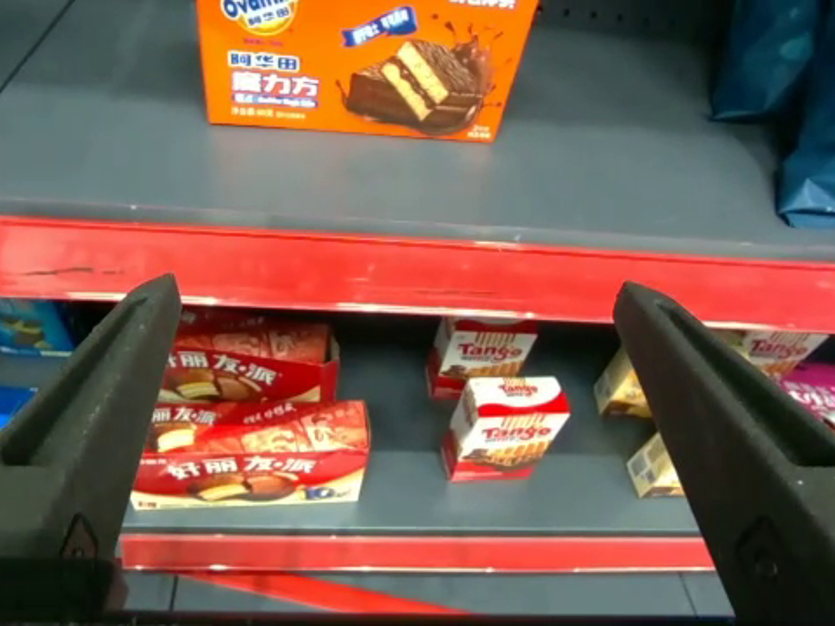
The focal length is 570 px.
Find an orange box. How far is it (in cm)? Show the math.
Position in the image: (395, 68)
Opposite edges: (204, 71), (515, 71)
Size in the image = 515 - 204 = 311 px
Real size: about 17.7 cm
Distance from the camera = focal length * real size / size in the image = 570 * 17.7 / 311 = 32.4 cm
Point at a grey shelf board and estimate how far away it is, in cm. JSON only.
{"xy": [609, 173], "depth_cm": 35.1}
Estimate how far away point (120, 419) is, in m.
0.091
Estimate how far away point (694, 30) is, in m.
0.545
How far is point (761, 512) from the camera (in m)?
0.079
